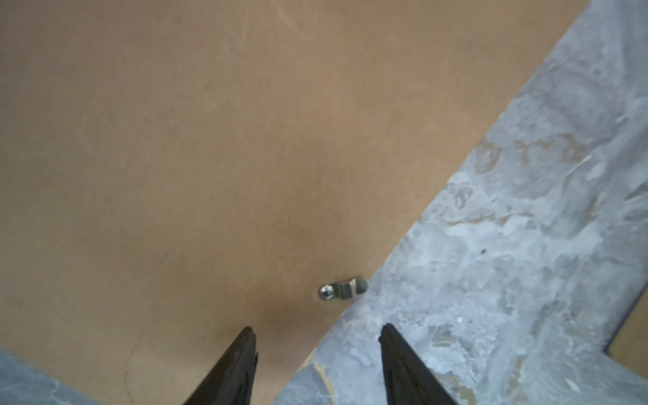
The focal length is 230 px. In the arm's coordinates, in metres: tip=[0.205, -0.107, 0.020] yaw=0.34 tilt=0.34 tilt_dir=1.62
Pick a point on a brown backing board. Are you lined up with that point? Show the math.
Brown backing board: pixel (233, 145)
Going straight down, the gripper lands at: (312, 318)
Offset right in the picture ≈ -0.032 m
Offset up in the picture ≈ 0.074 m
Picture right, in the arm's axes = (cos(yaw), sin(yaw)) = (cos(0.34), sin(0.34)) = (0.943, 0.333)
Picture up, in the arm's axes = (-sin(yaw), cos(yaw)) = (-0.333, 0.943)
Move = offset right × picture right + offset up × picture up = -0.032 × (0.943, 0.333) + 0.074 × (-0.333, 0.943) = (-0.055, 0.059) m
New position = tip + move = (0.205, -0.107) + (-0.055, 0.059) = (0.150, -0.048) m
Length of the move = √((-0.055)² + 0.059²) = 0.081 m
Lined up (within 0.02 m)? 0.081 ≥ 0.02, so no
